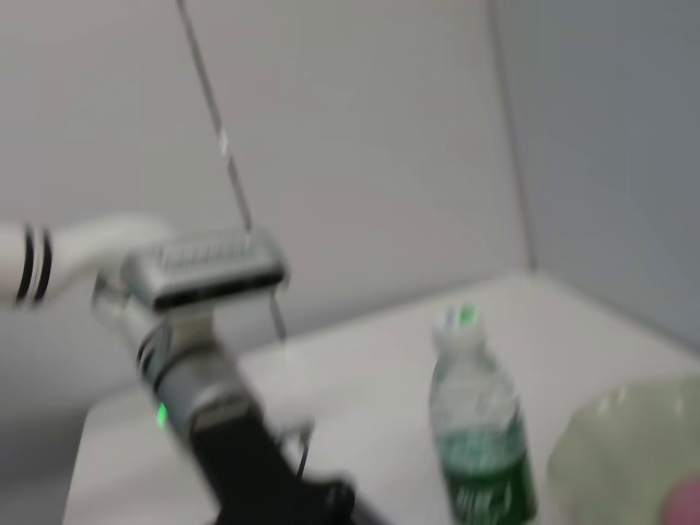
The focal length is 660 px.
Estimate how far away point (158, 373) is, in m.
0.426
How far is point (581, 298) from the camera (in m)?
0.792
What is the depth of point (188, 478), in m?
0.609
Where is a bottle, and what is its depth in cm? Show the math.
Location: (477, 426)
Endpoints: (433, 428), (519, 409)
Apparent size = √((519 - 433)² + (428 - 409)²) = 88 px
True size ≈ 5.5 cm
Depth = focal length · true size / apparent size = 660 · 5.5 / 88 = 41.2 cm
